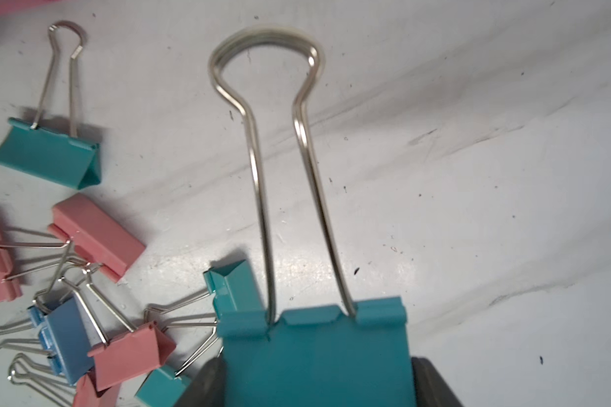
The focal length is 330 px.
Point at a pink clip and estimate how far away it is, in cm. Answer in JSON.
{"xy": [105, 244], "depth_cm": 18.5}
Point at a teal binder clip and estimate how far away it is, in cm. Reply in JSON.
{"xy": [40, 152], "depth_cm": 17.5}
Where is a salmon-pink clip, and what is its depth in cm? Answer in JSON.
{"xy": [92, 404], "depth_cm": 21.4}
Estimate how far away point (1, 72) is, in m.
0.177
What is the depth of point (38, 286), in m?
0.208
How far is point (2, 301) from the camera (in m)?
0.213
